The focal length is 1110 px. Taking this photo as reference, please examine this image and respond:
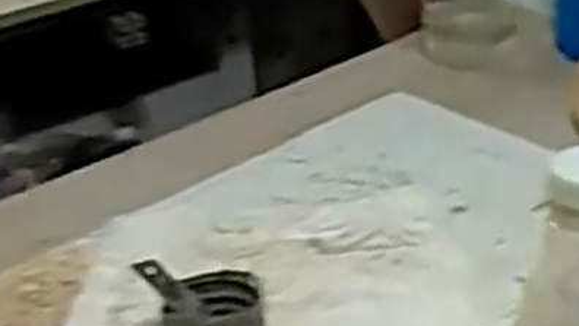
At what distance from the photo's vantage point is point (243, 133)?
1072 mm

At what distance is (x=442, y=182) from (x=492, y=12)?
266 millimetres

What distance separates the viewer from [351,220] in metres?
0.844

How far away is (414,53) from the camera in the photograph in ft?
3.807

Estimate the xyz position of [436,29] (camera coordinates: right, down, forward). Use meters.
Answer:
(0.157, -0.143, 1.185)

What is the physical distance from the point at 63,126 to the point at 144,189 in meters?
1.161

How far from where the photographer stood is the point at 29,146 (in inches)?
84.34

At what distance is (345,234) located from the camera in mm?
842

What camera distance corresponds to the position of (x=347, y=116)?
1069 mm

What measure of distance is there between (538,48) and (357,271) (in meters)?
0.437

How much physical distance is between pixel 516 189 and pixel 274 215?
0.665 feet

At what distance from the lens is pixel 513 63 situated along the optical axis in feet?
3.806

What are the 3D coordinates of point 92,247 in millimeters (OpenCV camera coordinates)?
(-154, 67, 911)

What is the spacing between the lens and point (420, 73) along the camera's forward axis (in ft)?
3.815

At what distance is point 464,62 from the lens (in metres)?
1.166

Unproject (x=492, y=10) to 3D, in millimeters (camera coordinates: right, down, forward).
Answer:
(208, -157, 1131)
